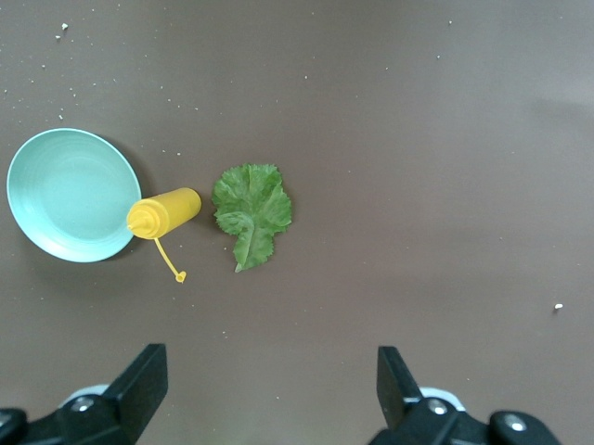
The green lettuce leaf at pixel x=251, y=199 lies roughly 38.7 centimeters from the fingertips.
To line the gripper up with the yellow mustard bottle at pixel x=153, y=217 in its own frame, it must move 4.0 centimeters up.
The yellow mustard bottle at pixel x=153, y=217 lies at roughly 39.8 centimeters from the camera.
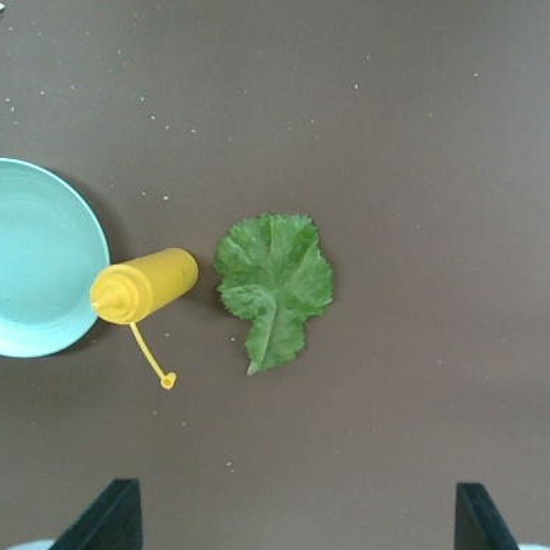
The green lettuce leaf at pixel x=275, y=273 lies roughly 38.8 centimeters from the fingertips.
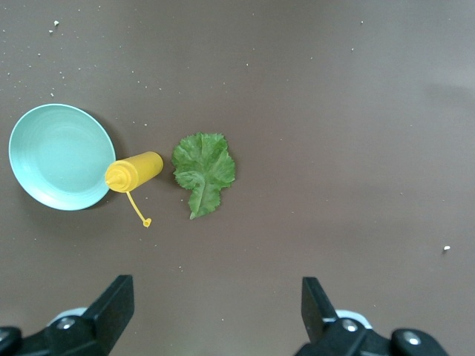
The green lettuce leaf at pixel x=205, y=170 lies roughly 38.8 centimeters from the fingertips.
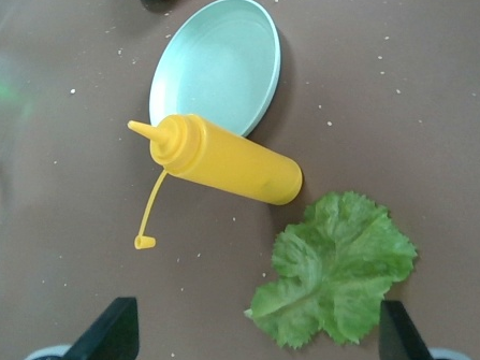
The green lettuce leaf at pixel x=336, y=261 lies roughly 19.5 centimeters from the fingertips.
